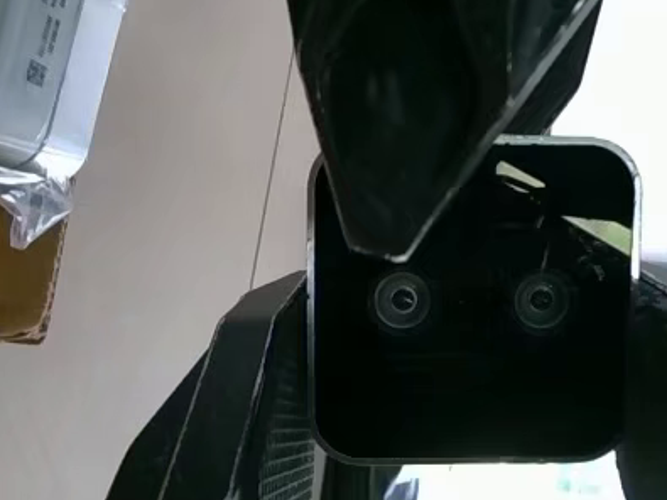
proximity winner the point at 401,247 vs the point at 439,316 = The point at 401,247
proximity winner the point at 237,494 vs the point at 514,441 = The point at 237,494
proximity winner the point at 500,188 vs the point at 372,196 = The point at 372,196
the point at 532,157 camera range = 8.5 cm
